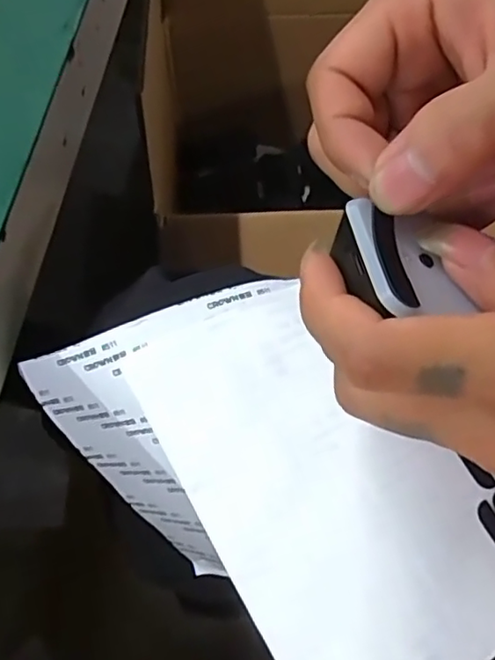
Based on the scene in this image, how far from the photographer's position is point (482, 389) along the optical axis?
0.503ft

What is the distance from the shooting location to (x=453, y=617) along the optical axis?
0.772ft

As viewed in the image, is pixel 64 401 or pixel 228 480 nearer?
pixel 228 480

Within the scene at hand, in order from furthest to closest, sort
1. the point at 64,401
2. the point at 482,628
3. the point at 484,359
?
1. the point at 64,401
2. the point at 482,628
3. the point at 484,359

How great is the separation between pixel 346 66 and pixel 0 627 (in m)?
0.928

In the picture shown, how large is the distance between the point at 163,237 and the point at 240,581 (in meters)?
0.523

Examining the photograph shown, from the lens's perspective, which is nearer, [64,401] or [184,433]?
[184,433]

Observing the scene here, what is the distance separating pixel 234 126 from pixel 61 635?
2.633 ft

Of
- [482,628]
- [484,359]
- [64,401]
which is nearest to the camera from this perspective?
[484,359]

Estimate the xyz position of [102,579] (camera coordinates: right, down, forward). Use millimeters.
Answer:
(-216, 370, 941)

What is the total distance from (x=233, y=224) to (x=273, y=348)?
446 mm

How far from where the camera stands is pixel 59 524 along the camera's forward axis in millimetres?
888

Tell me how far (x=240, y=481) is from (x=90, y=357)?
0.280ft

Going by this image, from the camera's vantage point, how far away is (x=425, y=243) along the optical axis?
0.584 feet

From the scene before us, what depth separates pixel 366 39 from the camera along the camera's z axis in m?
0.174

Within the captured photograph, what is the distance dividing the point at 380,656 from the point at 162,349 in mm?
142

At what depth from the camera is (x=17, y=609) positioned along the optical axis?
2.925 ft

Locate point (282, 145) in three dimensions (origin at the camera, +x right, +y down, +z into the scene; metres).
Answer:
(0.062, -0.320, 1.023)

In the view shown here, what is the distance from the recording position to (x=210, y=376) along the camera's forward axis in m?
0.262

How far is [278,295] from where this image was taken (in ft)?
0.924

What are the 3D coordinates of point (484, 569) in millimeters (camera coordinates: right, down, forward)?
(95, 94, 246)

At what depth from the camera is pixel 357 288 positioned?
0.558 feet
